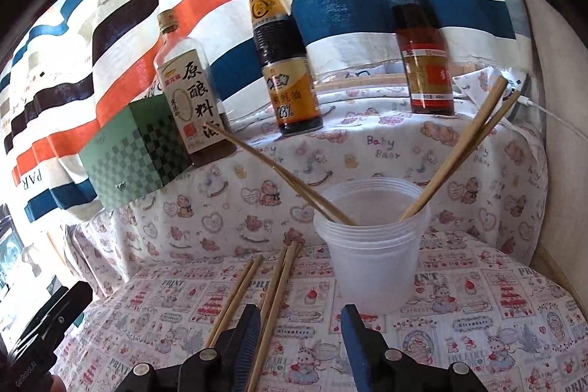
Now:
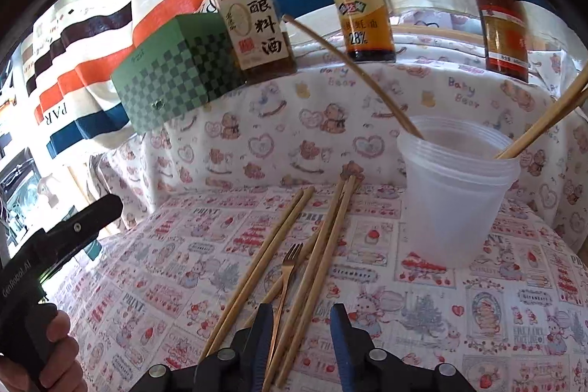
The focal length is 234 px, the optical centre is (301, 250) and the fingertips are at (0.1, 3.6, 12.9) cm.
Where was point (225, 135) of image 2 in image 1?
[181, 214]
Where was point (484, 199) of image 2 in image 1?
[396, 256]
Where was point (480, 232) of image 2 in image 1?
[401, 282]
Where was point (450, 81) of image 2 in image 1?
[368, 139]
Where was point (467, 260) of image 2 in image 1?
[396, 305]
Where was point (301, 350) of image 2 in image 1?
out of view
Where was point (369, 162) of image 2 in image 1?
[307, 227]
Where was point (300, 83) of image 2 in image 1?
[236, 165]
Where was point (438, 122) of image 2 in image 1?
[357, 185]
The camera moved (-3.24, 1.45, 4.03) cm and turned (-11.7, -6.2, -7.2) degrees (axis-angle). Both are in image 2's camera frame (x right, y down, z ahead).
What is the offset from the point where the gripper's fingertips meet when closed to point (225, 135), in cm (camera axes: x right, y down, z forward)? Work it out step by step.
Same point in image 1: (181, 214)
Lens distortion: too large to triangulate
Estimated depth ≈ 27.0 cm
Right of the camera ≈ -10.0 cm
Down from the camera ≈ -15.1 cm
From the fingertips = (right, down, depth) - fingertips = (-10.0, -15.1, 27.0) - (0.1, 3.6, 12.9) = (-10.1, -18.7, 14.1) cm
Between the fingers? no
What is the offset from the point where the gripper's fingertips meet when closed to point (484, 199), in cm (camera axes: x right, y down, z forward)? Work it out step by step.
Same point in image 1: (396, 256)
Lens distortion: too large to triangulate
Estimated depth ≈ 11.0 cm
Right of the camera ≈ 11.5 cm
Down from the camera ≈ -3.2 cm
From the fingertips = (right, down, depth) - fingertips = (11.5, -3.2, 11.0) - (0.1, 3.6, 12.9) = (11.4, -6.8, -1.9) cm
Between the fingers? no
